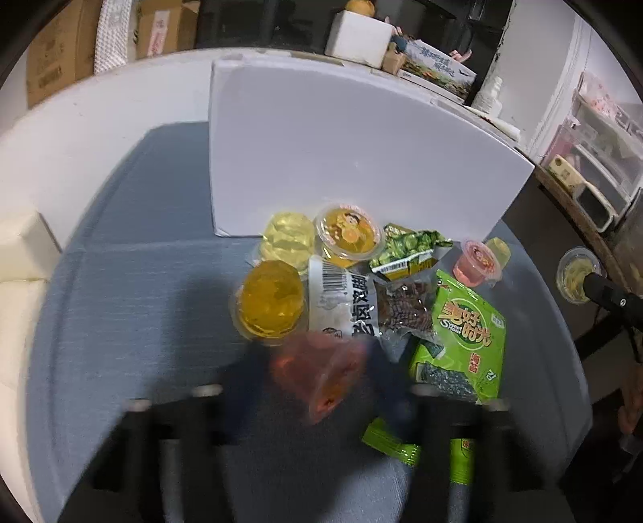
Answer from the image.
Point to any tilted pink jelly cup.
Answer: (x=322, y=374)
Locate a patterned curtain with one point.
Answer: The camera can't see the patterned curtain from here.
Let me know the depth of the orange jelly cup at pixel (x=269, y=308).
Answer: 12.7cm
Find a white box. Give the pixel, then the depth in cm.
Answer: (x=342, y=161), 14.1cm
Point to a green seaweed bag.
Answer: (x=462, y=342)
